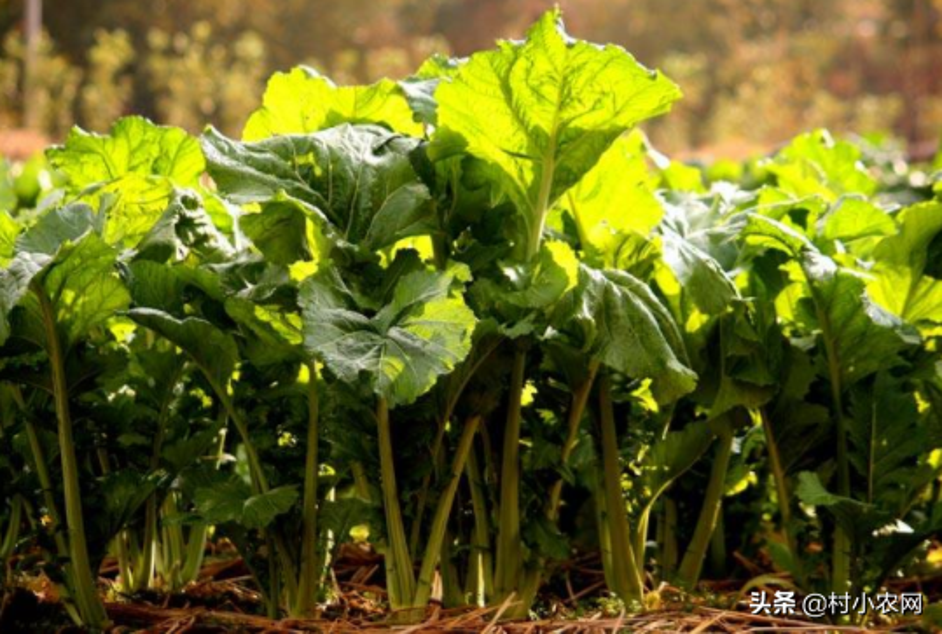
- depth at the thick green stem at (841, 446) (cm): 132
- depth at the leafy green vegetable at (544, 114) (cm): 118
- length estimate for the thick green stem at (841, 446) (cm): 24
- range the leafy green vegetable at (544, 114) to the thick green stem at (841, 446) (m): 0.36
